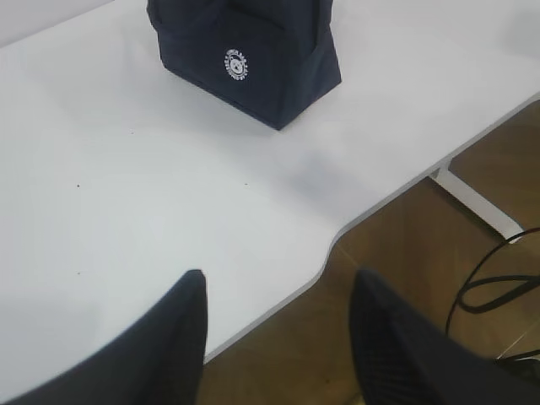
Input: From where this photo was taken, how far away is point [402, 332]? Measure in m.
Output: Roughly 0.084 m
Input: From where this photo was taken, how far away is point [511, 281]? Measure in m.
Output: Roughly 1.073 m
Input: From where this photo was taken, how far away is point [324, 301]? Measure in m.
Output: Roughly 1.081 m
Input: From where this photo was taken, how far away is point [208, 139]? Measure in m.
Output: Roughly 0.482 m
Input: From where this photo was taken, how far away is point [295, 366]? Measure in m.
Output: Roughly 0.996 m
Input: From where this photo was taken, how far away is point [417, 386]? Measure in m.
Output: Roughly 0.072 m
